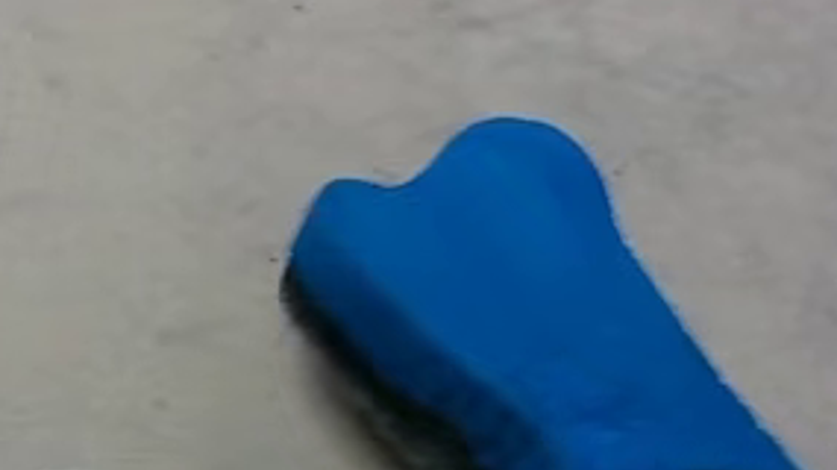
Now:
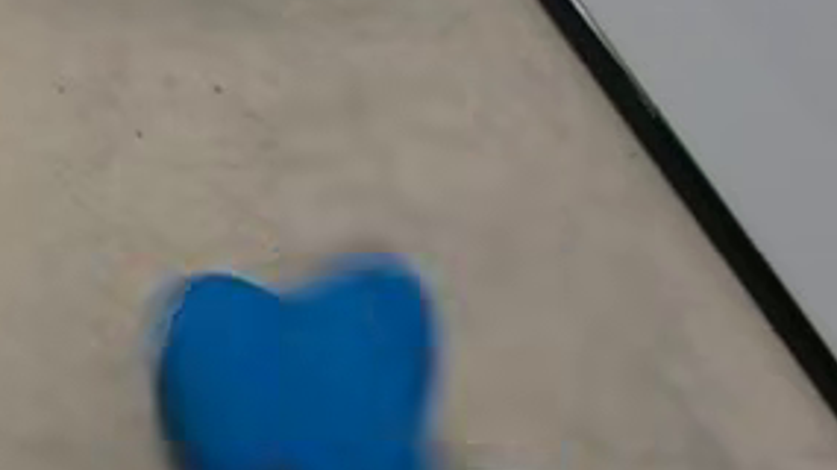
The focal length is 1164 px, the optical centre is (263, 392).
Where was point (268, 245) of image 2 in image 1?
[440, 113]
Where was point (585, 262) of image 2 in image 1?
[828, 108]
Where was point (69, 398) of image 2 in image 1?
[215, 285]
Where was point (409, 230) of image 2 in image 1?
[606, 86]
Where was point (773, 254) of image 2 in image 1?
out of view
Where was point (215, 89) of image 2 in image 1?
out of view
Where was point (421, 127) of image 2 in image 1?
out of view
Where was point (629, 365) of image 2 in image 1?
out of view
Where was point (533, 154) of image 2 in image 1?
out of view
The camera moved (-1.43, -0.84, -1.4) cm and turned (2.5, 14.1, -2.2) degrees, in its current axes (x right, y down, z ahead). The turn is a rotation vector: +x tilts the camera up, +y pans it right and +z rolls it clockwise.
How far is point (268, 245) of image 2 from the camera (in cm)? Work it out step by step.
Match in image 1: (440, 113)
Lens distortion: small
With the camera's turn undone = (440, 113) rotated by (-2.5, -14.1, 2.2) degrees = (161, 170)
Shift in x = 161 - 268 = -107 px
Pixels from centre = 161 - 263 = -102 px
Depth = (focal length · move right - pixels from centre · move ahead) / shift = (1164 · (-1.43) - (-102) · (-1.4)) / (-107) = (-1664.52 - 142.8) / (-107) = -1807.32 / (-107) = 16.9 cm
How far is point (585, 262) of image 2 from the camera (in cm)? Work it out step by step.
Match in image 1: (828, 108)
Lens distortion: small
With the camera's turn undone = (828, 108) rotated by (-2.5, -14.1, 2.2) degrees = (511, 197)
Shift in x = 511 - 585 = -74 px
Pixels from centre = 511 - 263 = 248 px
Depth = (focal length · move right - pixels from centre · move ahead) / shift = (1164 · (-1.43) - 248 · (-1.4)) / (-74) = (-1664.52 - (-347.2)) / (-74) = -1317.32 / (-74) = 17.8 cm
